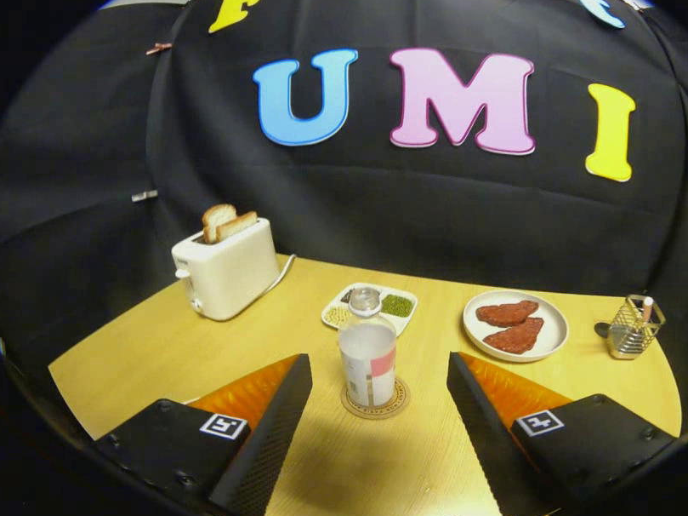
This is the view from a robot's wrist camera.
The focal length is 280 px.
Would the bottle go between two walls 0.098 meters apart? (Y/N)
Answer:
Y.
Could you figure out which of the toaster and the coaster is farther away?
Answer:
The toaster.
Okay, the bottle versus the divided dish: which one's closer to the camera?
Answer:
The bottle.
